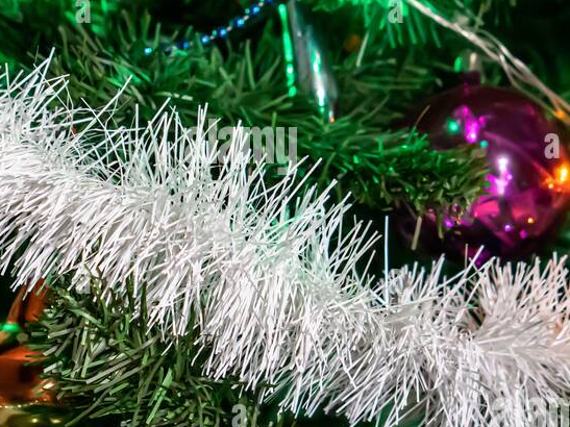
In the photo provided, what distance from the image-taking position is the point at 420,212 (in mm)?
528

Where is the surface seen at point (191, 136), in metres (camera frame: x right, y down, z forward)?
(-0.04, -0.04, 0.49)

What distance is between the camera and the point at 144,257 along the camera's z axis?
0.43 metres

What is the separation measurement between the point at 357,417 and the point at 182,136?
0.15 metres

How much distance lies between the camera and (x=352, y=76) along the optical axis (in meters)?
0.61

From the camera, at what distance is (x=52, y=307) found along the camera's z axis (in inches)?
17.0

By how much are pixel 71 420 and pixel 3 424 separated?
0.12ft

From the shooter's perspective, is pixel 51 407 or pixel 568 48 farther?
pixel 568 48

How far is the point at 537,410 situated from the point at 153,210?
194mm

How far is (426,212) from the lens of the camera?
537 millimetres

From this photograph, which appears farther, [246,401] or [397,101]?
[397,101]

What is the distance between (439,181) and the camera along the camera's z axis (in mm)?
501

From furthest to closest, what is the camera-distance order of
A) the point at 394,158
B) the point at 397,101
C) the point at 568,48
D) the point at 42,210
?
the point at 568,48
the point at 397,101
the point at 394,158
the point at 42,210

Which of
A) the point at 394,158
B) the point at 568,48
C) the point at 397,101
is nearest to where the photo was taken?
the point at 394,158

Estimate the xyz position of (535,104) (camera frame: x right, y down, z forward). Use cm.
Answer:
(15, -6, 62)

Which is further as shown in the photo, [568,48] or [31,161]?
[568,48]

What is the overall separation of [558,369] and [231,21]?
0.92ft

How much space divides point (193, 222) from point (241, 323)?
0.05 metres

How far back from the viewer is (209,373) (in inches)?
17.6

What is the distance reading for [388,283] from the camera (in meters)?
0.47

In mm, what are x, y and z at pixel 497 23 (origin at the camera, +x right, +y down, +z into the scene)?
(139, -124, 687)

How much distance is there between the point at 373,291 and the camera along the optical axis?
470 mm

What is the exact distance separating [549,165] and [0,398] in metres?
0.32
